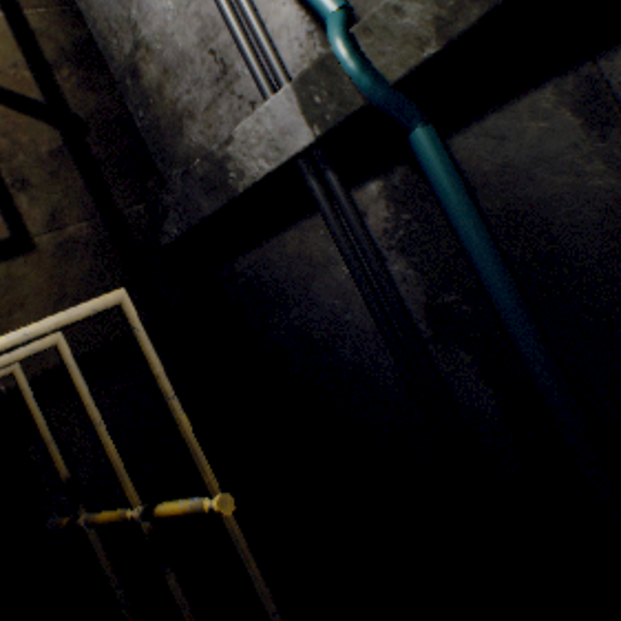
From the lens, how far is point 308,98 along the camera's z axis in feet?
9.43

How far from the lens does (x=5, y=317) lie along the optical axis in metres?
3.08

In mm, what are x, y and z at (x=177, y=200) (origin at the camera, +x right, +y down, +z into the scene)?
(-708, -582, 3599)

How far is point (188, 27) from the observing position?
3.43 m

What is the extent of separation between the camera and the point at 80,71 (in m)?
3.76

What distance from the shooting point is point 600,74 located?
2.35 meters

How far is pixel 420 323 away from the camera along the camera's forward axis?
3.22m

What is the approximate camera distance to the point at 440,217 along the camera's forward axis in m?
2.96

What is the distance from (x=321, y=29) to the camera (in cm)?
298

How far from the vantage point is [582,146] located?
250 centimetres

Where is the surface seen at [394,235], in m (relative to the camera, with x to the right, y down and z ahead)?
(0.33, -0.33, 3.13)

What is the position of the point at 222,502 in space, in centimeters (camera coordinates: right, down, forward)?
(-28, 57, 213)
